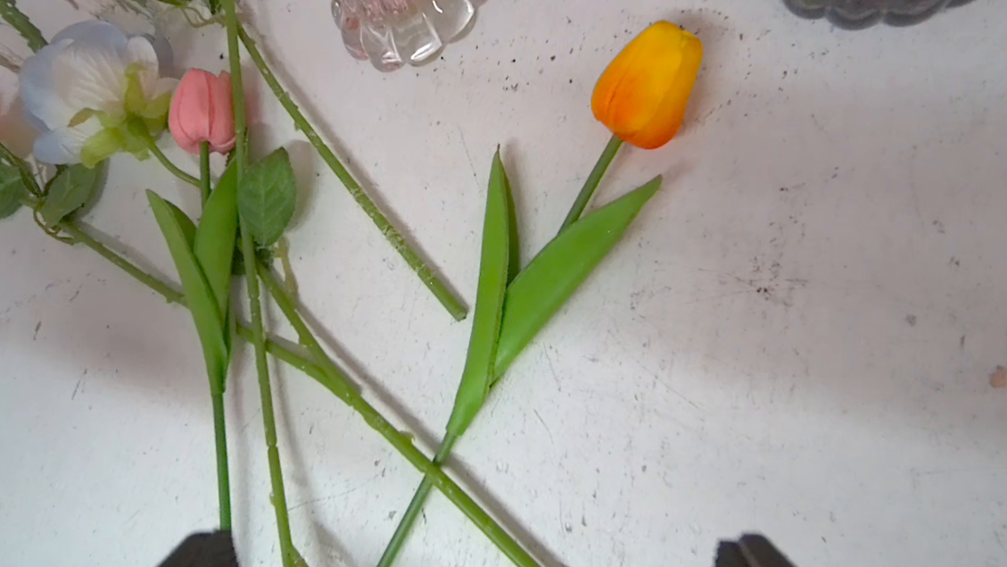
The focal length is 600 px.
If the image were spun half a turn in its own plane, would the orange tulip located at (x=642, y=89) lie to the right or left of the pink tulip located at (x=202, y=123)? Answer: left
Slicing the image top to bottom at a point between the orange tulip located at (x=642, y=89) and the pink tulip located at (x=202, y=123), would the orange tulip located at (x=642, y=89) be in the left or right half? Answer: right
